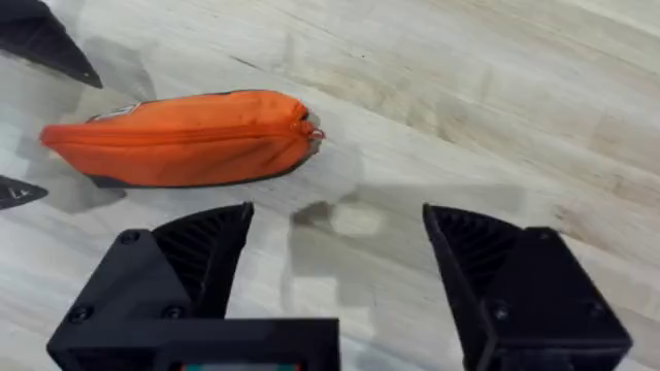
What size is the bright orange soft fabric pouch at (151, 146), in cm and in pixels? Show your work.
True span ~ 21.9 cm
Endpoints: (62, 156), (315, 128)
Span in the image = sqrt((315 - 62)**2 + (156 - 128)**2) = 255 px
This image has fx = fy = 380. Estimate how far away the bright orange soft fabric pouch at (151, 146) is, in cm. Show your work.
Distance from the camera = focal length * true span / span in the image = 380 * 21.9 / 255 = 32.6 cm
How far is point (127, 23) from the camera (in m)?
0.41
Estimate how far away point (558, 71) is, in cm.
39.2
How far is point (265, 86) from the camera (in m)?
0.40
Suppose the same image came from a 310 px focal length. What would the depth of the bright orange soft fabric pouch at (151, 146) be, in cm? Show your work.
Distance from the camera = focal length * true span / span in the image = 310 * 21.9 / 255 = 26.6 cm
